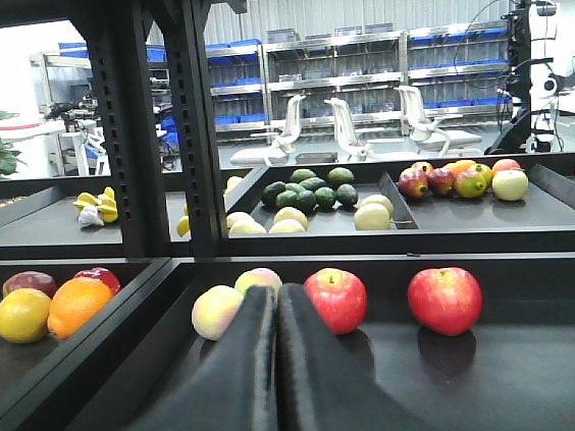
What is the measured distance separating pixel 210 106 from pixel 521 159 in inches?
40.69

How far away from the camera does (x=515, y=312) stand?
0.76 meters

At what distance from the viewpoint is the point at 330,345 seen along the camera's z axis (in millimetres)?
90

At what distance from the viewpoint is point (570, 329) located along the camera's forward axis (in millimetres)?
701

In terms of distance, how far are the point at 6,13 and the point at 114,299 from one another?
2.963 feet

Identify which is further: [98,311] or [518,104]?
[518,104]

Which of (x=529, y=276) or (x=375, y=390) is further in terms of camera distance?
(x=529, y=276)

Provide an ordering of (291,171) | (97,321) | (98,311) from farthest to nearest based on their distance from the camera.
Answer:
(291,171), (98,311), (97,321)

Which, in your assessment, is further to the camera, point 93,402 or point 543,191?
point 543,191

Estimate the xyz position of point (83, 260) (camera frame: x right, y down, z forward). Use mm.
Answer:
(-377, 83, 930)

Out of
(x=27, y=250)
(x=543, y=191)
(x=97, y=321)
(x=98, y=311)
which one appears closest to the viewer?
(x=97, y=321)

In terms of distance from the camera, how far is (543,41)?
207.8 centimetres

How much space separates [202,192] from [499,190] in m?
0.81

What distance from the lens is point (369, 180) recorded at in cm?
159.4

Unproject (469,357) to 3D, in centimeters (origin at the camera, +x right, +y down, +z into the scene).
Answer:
(22.9, 17.9, 65.7)

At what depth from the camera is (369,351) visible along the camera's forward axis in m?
0.69

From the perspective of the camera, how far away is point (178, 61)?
80.5 cm

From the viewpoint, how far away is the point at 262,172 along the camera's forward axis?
1.55 meters

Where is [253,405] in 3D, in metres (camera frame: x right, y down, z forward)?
(-0.005, 0.026, 0.071)

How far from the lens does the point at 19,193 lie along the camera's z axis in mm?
1800

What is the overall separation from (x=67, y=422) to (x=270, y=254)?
476mm

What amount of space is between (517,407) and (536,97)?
1.90m

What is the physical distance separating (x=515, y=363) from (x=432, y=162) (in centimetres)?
96.6
